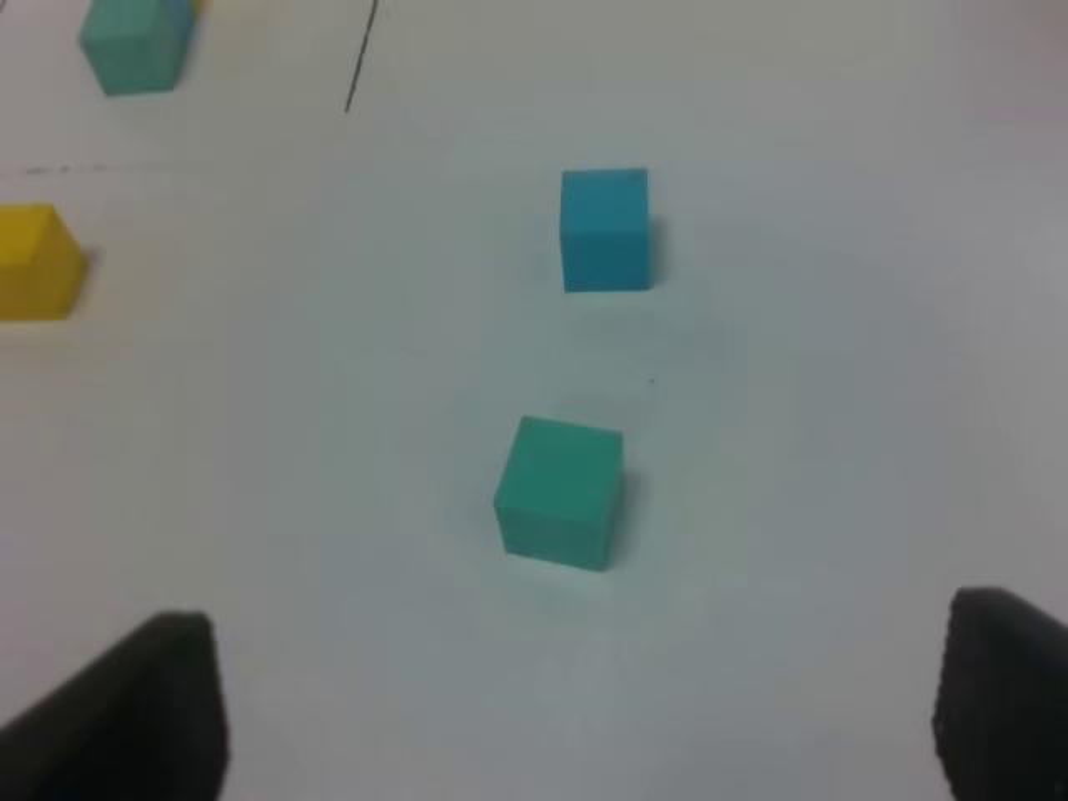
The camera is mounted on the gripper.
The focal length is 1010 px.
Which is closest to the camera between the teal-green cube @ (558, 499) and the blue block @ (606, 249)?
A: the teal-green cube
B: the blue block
A

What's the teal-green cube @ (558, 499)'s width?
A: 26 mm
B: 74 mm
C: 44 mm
C

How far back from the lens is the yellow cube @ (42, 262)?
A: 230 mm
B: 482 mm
B

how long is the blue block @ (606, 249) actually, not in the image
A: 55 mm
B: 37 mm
A

